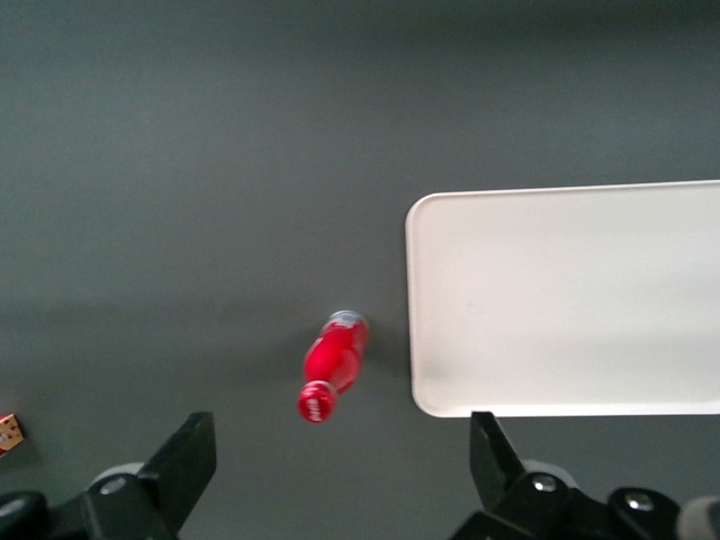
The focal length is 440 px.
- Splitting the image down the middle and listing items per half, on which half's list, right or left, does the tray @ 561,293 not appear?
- Left
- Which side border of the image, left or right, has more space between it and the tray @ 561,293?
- Left
